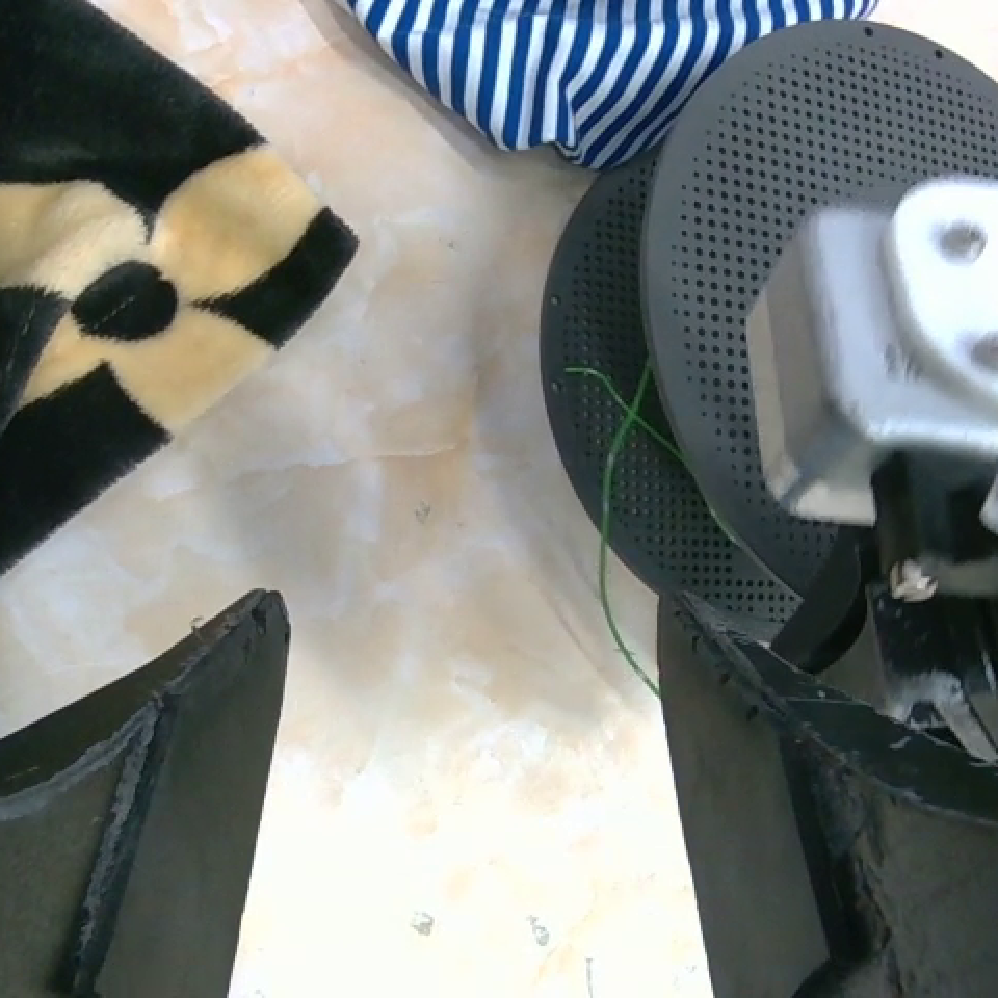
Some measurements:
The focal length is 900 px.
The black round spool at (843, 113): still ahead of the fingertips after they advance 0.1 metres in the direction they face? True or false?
true
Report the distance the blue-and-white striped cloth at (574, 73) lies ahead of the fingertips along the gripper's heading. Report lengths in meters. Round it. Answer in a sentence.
Only counting the approach direction, the blue-and-white striped cloth at (574, 73) is forward of the fingertip plane by 0.20 metres.
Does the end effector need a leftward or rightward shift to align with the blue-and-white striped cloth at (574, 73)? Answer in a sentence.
The blue-and-white striped cloth at (574, 73) is positioned to the gripper's right.
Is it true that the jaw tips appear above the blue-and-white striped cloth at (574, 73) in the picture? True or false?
False.
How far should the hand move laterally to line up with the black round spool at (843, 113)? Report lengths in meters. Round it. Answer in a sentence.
The left-right offset of the black round spool at (843, 113) with respect to the end effector is 0.12 metres to the right.
